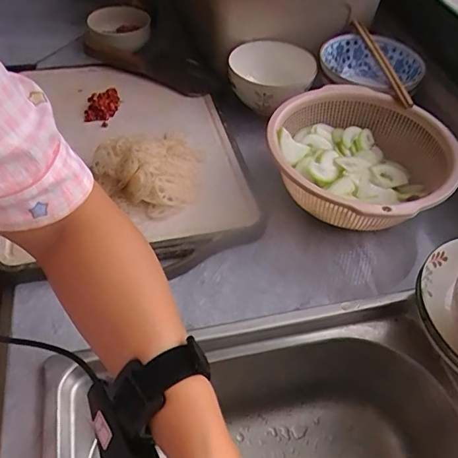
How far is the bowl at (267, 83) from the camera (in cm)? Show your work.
Opposite edges: (228, 72), (317, 72)
Actual size ~ 13.3 cm
Apparent size = 317 - 228 = 89 px
Focal length ~ 460 px
Distance = focal length * actual size / apparent size = 460 * 13.3 / 89 = 68.7 cm
